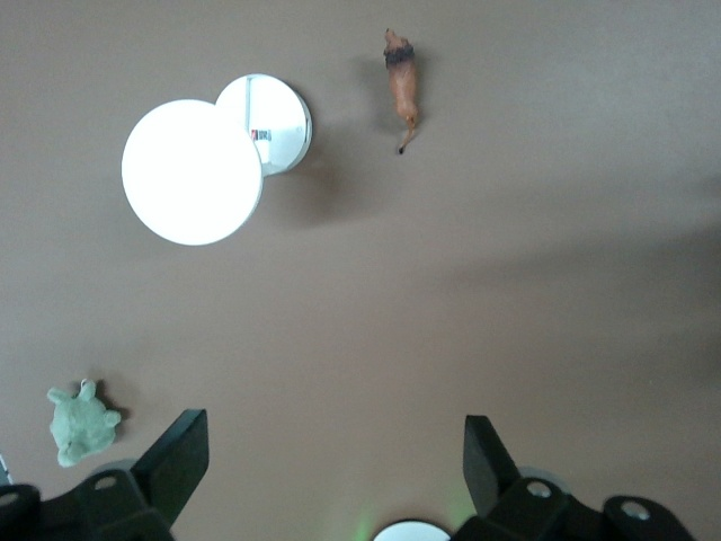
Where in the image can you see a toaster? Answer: This photo doesn't show any toaster.
